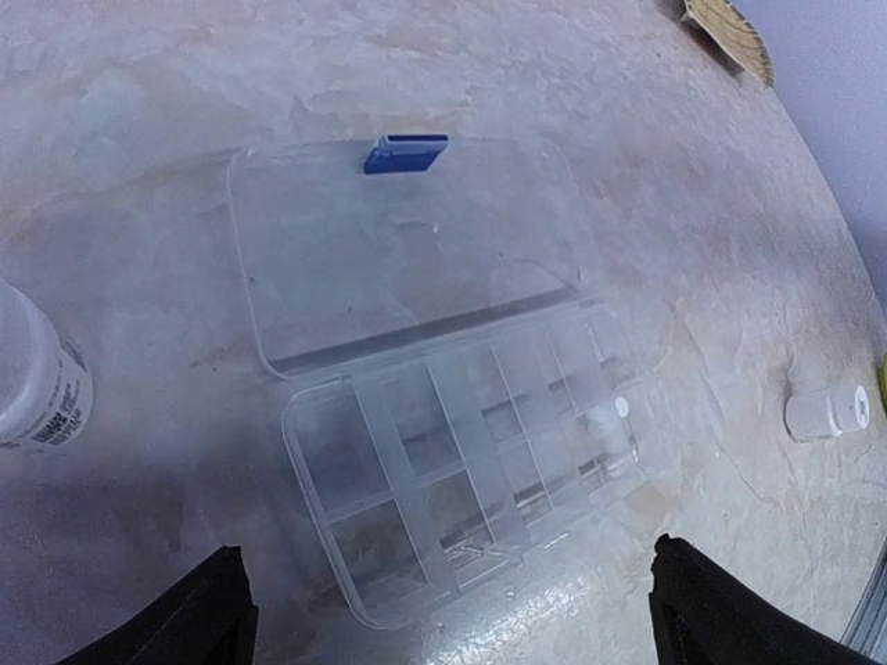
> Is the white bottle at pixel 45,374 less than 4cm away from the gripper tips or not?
nope
